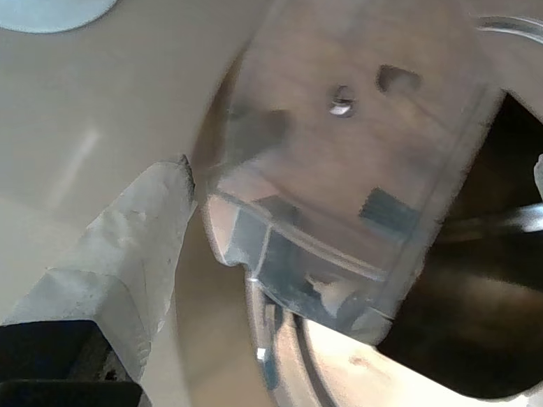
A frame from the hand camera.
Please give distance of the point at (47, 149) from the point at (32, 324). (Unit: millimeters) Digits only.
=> 97
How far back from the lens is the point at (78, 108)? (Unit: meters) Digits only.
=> 0.161
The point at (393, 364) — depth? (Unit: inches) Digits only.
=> 7.7
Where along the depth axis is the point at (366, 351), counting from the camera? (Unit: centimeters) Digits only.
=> 19.2
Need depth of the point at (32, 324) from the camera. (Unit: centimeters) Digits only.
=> 7.7
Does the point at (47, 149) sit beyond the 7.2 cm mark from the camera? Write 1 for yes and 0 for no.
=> 1
